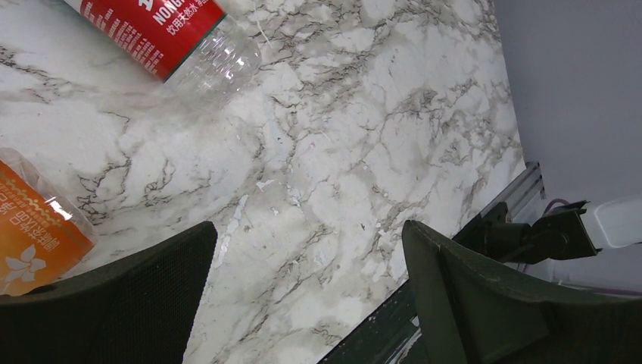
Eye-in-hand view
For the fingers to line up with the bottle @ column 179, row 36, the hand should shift 7.4 cm to the left.
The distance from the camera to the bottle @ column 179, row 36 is 18.6 cm.
